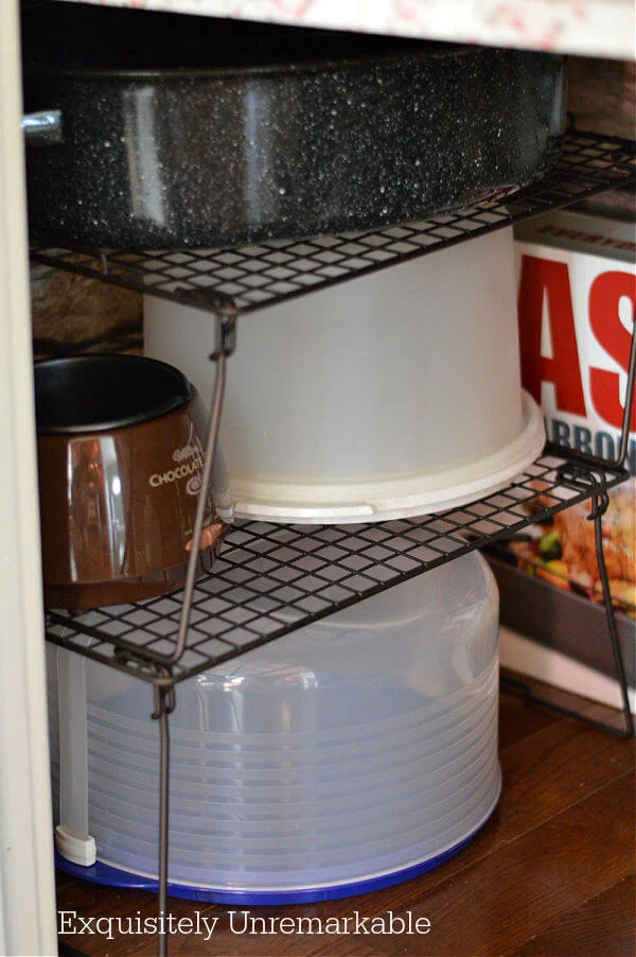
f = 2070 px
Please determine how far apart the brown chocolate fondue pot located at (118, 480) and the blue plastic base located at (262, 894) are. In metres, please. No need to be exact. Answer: 0.3 meters.
